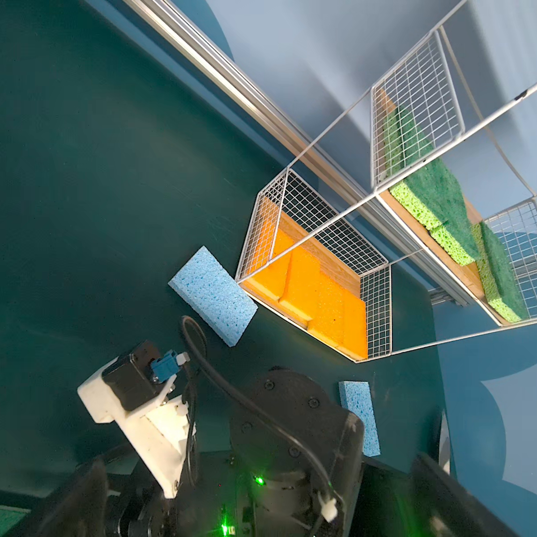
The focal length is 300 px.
the light blue sponge at pixel (202,282) L/R of the fingertips	left
the green sponge at pixel (504,297) lateral displacement from the jaws (meters; use signs: + is right)	0.288
the light blue sponge at pixel (202,282) along-axis offset from the gripper tips (meters)	0.291
